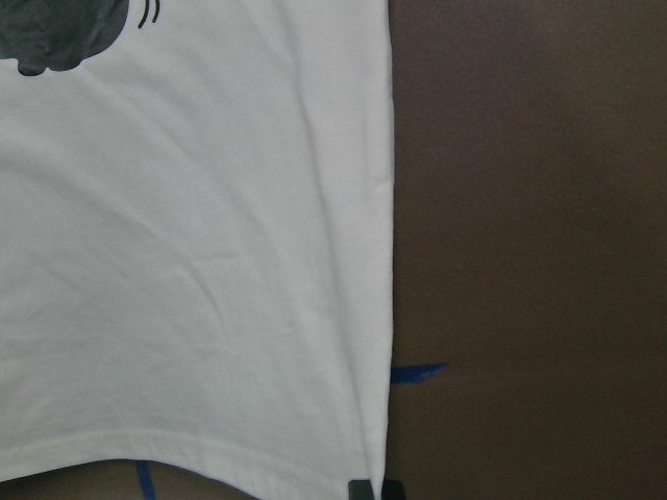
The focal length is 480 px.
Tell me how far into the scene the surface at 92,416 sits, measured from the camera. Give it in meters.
0.33 meters.
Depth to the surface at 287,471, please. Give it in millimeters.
278 millimeters.
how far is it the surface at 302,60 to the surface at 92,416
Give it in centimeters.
27 centimeters.
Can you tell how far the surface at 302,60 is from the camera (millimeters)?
261 millimeters.
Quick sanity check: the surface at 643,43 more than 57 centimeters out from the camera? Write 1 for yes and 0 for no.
0
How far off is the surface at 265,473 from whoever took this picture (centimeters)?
29 centimeters.
